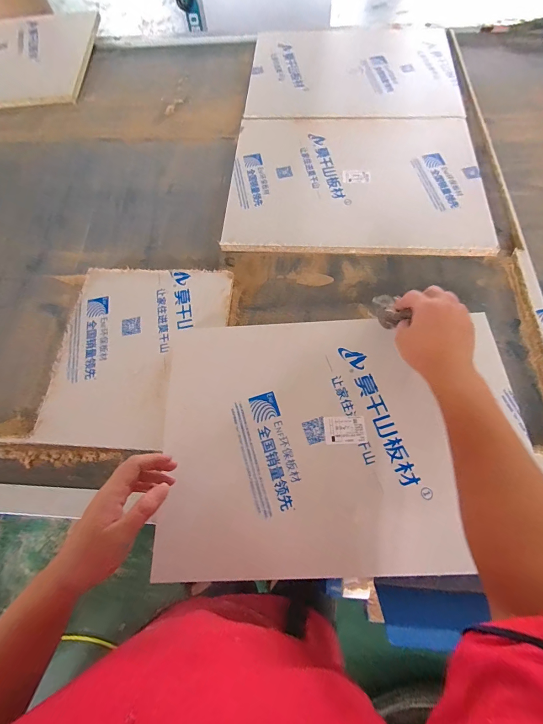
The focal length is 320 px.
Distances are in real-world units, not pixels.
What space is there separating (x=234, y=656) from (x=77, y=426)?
39.8 centimetres

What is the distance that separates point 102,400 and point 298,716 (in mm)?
470

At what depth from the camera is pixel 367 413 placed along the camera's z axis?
0.478 meters

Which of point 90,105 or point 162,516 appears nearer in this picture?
point 162,516

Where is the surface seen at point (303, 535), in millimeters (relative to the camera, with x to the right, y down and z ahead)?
(41, 224, 415)

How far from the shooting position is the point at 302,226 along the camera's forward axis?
0.671 metres

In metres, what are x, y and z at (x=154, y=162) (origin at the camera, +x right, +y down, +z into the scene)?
(-0.286, -0.485, 0.784)

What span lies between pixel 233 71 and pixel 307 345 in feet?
2.975

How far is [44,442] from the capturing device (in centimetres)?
51.7

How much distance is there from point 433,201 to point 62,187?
840 millimetres

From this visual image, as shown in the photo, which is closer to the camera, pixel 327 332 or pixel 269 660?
pixel 269 660

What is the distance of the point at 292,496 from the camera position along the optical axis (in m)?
0.438

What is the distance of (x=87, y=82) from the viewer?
95.1 centimetres

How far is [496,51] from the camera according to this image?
2.965ft

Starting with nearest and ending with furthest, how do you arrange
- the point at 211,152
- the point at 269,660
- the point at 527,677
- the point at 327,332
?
the point at 527,677 → the point at 269,660 → the point at 327,332 → the point at 211,152

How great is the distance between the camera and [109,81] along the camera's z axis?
3.075 feet

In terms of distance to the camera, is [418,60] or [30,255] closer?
[30,255]

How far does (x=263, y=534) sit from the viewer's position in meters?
0.420

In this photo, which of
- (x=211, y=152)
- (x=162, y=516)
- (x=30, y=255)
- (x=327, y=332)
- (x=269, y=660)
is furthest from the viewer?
(x=211, y=152)

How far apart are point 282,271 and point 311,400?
0.936 ft

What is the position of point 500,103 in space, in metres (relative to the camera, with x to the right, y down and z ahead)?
(0.582, -0.656, 0.817)

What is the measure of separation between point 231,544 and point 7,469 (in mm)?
397

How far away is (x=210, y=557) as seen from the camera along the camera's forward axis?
1.361 ft
